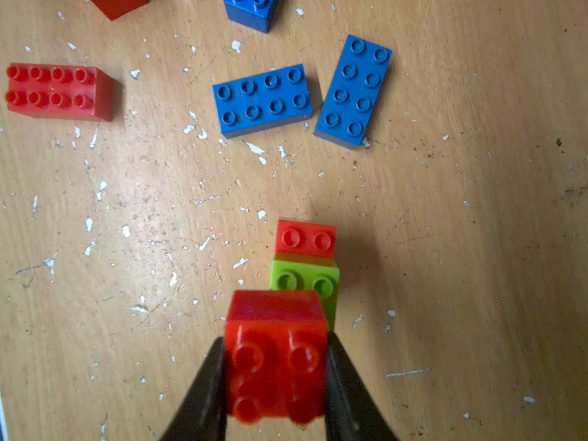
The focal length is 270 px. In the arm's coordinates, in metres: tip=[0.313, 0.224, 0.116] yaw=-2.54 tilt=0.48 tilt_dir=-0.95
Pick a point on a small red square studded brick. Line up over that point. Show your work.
Small red square studded brick: at (274, 359)
Going straight down, the gripper lands at: (267, 351)
Error right in the image ≈ 0.003 m
Error up in the image ≈ 0.006 m (as if seen from straight overhead; perspective puts the point's pixel below the landing spot)
Image right, in the arm's axes = (cos(yaw), sin(yaw)) = (cos(-2.54), sin(-2.54)) = (-0.824, -0.566)
Image up, in the arm's axes = (-sin(yaw), cos(yaw)) = (0.566, -0.824)
Move = error right × image right + error up × image up = 0.003 × (-0.824, -0.566) + 0.006 × (0.566, -0.824) = (0.001, -0.007) m
Goal = tip + move = (0.313, 0.224) + (0.001, -0.007) = (0.314, 0.217) m
Length of the move = √(0.001² + (-0.007)²) = 0.007 m
Lined up to begin with (within 0.02 m)? 0.007 < 0.02, so yes
